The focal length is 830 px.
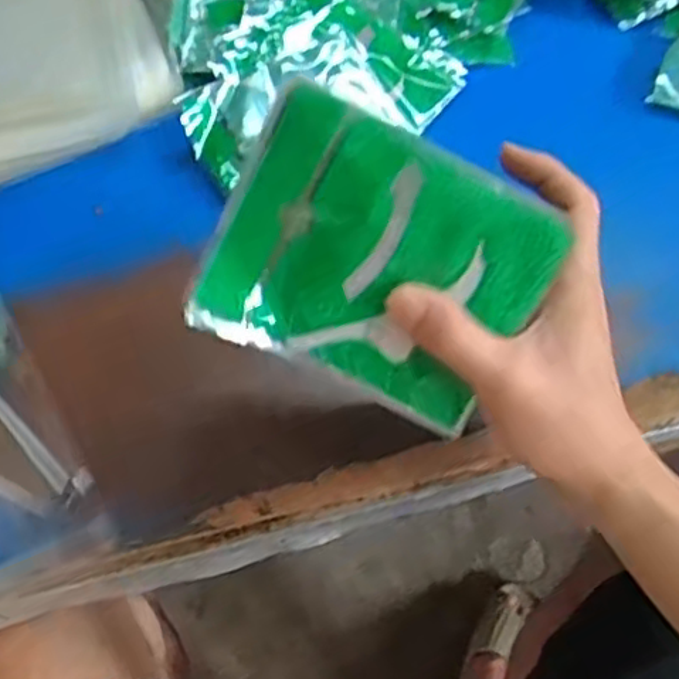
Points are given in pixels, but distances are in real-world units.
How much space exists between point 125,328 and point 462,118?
30.9 centimetres

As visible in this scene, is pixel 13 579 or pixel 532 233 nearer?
pixel 532 233

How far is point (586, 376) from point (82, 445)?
260mm

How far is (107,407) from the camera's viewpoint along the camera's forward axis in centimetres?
44.2

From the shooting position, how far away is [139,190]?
0.56 meters

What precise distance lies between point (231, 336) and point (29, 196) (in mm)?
274

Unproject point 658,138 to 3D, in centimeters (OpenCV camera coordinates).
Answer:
(24.1, -15.2, 63.2)

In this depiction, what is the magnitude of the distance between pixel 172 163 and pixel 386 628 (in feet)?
2.77

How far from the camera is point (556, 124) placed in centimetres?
63.5

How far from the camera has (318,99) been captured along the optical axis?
33.8 centimetres

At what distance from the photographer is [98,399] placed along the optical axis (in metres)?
0.44

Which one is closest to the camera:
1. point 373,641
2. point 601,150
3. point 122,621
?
point 122,621

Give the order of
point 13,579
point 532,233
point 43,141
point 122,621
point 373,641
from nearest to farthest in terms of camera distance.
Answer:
point 532,233, point 13,579, point 122,621, point 43,141, point 373,641

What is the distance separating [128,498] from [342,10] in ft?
1.23

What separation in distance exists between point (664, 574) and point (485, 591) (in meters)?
0.86

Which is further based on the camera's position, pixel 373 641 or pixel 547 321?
pixel 373 641

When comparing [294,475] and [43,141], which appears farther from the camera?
[43,141]

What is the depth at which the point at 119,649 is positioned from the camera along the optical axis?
490mm

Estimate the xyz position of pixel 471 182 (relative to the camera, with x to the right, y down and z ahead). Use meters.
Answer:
(0.055, -0.066, 0.347)

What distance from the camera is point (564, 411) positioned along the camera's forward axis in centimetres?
35.2

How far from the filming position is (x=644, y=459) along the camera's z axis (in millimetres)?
371

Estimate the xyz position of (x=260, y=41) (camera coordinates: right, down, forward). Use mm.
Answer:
(-56, -209, 583)

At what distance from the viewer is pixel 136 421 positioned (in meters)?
0.44
